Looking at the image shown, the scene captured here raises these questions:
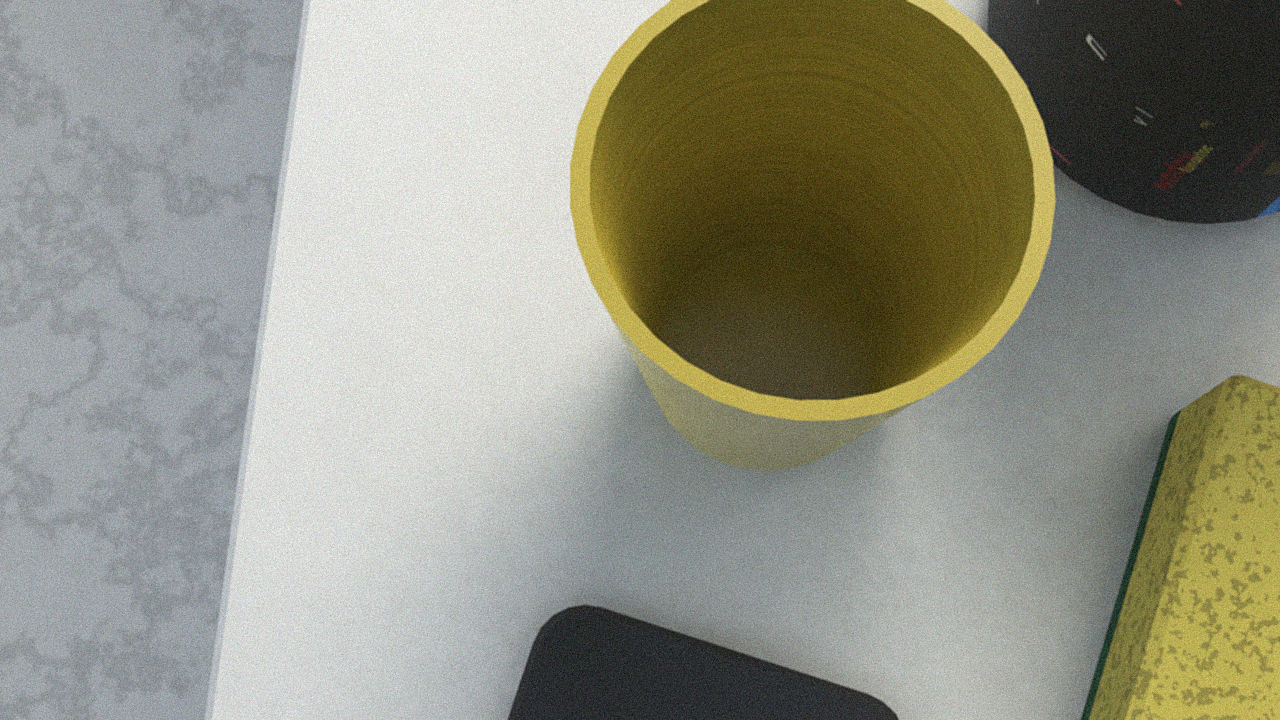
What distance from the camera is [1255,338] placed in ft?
1.17

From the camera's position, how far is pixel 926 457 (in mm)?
350

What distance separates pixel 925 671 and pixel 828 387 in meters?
0.06

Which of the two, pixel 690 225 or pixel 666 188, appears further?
pixel 690 225

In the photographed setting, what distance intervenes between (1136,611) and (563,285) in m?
0.13

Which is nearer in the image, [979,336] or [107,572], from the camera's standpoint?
[979,336]

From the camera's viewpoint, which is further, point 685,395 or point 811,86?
point 811,86

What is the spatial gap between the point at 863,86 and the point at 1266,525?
0.11 metres

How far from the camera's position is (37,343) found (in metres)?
1.14

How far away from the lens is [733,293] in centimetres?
35.4

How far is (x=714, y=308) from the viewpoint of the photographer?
1.159 ft

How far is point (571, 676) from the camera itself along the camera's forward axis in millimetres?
332

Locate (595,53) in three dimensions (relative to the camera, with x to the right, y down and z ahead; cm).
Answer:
(-1.0, -6.8, 37.1)

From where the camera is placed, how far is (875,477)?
1.144ft

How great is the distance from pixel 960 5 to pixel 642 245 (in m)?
0.11

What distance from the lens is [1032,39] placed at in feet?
1.09

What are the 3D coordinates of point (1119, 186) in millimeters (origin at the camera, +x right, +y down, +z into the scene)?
(99, -36, 347)
